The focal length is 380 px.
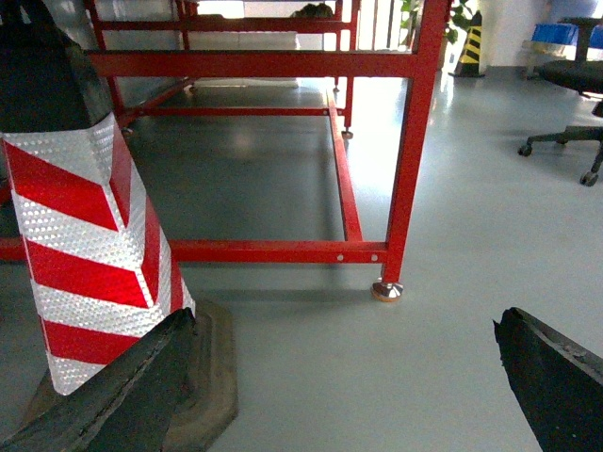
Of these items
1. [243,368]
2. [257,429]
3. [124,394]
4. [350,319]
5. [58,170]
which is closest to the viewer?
[124,394]

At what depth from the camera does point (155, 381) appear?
79 millimetres

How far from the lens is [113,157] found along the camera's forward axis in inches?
20.08

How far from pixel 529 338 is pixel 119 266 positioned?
1.785ft

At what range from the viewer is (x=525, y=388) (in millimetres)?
88

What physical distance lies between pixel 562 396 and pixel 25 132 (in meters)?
0.551

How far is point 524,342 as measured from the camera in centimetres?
8.8

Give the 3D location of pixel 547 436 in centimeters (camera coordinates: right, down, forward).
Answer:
(5.3, 4.5, 8.2)

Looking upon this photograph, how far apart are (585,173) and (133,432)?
2.064m

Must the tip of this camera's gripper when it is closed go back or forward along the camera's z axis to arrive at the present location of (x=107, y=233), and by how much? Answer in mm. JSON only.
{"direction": "forward", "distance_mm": 405}

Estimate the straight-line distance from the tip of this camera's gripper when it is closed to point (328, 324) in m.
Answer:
0.794

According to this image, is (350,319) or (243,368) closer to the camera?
(243,368)

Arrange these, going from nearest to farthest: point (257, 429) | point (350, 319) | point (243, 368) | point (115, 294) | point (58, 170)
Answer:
point (58, 170) < point (115, 294) < point (257, 429) < point (243, 368) < point (350, 319)

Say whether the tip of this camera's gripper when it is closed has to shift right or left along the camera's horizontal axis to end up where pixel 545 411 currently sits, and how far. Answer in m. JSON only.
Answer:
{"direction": "right", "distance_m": 0.043}

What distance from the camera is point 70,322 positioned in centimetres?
54.8

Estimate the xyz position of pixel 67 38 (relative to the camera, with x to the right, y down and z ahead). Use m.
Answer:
(-0.285, -0.232, 0.444)

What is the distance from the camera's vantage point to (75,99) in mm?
444

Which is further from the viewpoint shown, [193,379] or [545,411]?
[193,379]

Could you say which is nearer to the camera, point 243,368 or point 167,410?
point 167,410

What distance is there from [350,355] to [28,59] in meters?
0.712

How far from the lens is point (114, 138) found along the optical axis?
1.705ft

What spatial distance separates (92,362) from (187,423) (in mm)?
185

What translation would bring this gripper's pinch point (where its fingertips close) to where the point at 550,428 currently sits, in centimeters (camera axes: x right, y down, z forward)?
(4.4, 2.0, -2.0)

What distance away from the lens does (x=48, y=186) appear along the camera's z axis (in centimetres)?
46.8

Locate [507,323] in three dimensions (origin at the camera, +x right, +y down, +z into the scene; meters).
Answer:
(0.051, 0.023, 0.096)

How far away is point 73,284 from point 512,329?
0.576 meters

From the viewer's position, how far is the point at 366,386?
735mm
